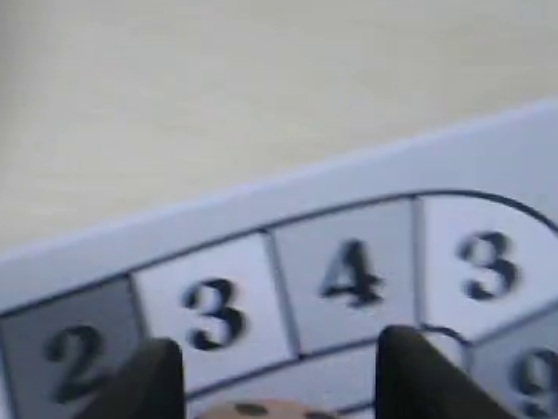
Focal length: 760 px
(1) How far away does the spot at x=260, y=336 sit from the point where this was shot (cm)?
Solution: The spot at x=260, y=336 sits 24.8 centimetres from the camera.
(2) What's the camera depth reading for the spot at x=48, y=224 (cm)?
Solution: The distance from the camera to the spot at x=48, y=224 is 25.0 centimetres.
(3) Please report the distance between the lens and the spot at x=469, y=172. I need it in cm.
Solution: Looking through the camera, the spot at x=469, y=172 is about 25.7 centimetres away.
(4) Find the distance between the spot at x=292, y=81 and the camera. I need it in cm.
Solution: From the lens, the spot at x=292, y=81 is about 25.9 centimetres away.
